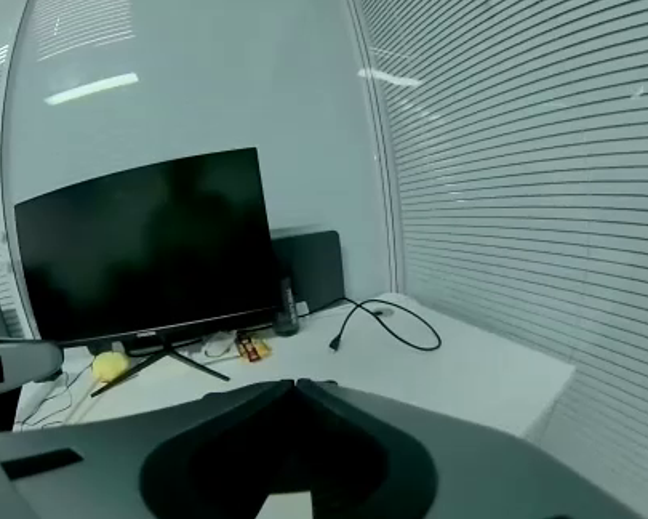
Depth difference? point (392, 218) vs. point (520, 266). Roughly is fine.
14 inches

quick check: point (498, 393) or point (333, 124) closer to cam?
point (498, 393)

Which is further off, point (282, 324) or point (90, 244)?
point (282, 324)

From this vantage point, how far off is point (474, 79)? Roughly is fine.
17 inches

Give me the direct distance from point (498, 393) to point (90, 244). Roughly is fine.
30 inches

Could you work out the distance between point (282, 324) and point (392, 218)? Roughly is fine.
19 inches

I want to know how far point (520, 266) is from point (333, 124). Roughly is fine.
24 inches

